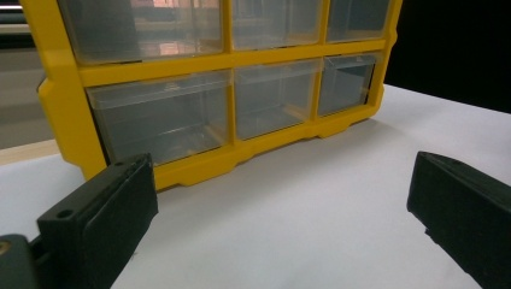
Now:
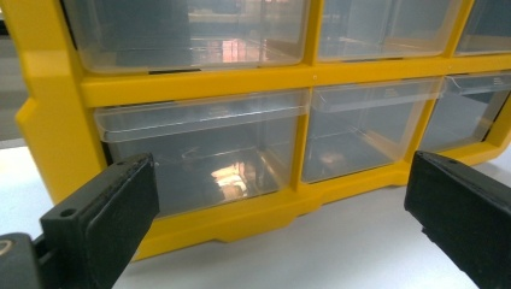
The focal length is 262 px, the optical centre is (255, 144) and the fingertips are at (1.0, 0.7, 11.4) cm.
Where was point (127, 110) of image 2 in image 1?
[109, 88]
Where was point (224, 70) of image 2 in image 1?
[170, 59]
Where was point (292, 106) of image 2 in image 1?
[220, 80]
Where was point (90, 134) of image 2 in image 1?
[88, 103]
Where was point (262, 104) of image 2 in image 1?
[200, 80]
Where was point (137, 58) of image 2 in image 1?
[111, 54]
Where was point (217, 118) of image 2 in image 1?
[171, 90]
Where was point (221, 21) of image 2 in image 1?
[163, 28]
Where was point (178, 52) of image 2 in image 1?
[137, 50]
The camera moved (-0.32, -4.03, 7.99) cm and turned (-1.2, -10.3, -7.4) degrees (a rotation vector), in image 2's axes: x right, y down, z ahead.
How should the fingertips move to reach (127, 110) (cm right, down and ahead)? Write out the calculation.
In image 1: (109, 88)
Lens distortion: small
Without the rotation = (109, 88) rotated by (1.2, 10.3, 7.4) degrees = (173, 72)
Parallax in x = 173 - 127 = 46 px
Pixels from centre = 173 - 255 = -82 px
Depth = (focal length * move right - pixels from centre * move ahead) / parallax = (262 * (-0.32) - (-82) * 7.99) / 46 = (-83.84 - (-655.18)) / 46 = 571.34 / 46 = 12.4 cm
Right of the camera = (x - centre x) * depth / focal length = (127 - 255) * 12.4 / 262 = -6.1 cm
Down from the camera = (y - centre y) * depth / focal length = (110 - 144) * 12.4 / 262 = -1.6 cm
From the fingertips = (right, down, depth) - fingertips = (-6.1, -1.6, 12.4) - (1.0, 0.7, 11.4) = (-7.1, -2.3, 1.0) cm
Would closing now pinch that exact spot? no
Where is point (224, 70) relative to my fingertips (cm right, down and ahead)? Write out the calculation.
In image 1: (170, 59)
Lens distortion: small
Without the rotation = (170, 59) rotated by (1.2, 10.3, 7.4) degrees = (231, 49)
Parallax in y = 49 - 70 = -21 px
Pixels from centre = 49 - 144 = -95 px
Depth = (focal length * move down - pixels from centre * move ahead) / parallax = (262 * (-4.03) - (-95) * 7.99) / (-21) = (-1055.86 - (-759.05)) / (-21) = -296.81 / (-21) = 14.1 cm
Right of the camera = (x - centre x) * depth / focal length = (224 - 255) * 14.1 / 262 = -1.7 cm
Down from the camera = (y - centre y) * depth / focal length = (70 - 144) * 14.1 / 262 = -4.0 cm
From the fingertips = (right, down, depth) - fingertips = (-1.7, -4.0, 14.1) - (1.0, 0.7, 11.4) = (-2.7, -4.7, 2.7) cm
Would closing now pinch that exact spot? no
